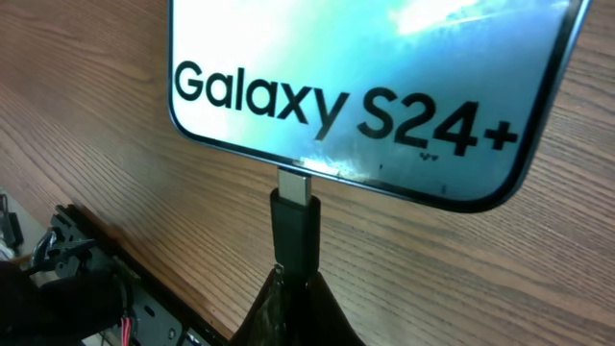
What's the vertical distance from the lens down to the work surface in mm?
roughly 269 millimeters
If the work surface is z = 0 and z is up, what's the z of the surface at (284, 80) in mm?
roughly 213 millimeters
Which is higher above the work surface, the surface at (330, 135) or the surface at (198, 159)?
the surface at (330, 135)
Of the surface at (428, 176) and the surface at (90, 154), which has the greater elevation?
the surface at (428, 176)
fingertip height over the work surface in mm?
roughly 180 millimeters
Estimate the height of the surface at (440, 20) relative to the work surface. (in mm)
roughly 214 millimeters
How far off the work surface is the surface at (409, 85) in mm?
roughly 212 millimeters
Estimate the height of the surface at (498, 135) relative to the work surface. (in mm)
roughly 210 millimeters
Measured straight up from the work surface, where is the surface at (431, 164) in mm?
roughly 209 millimeters
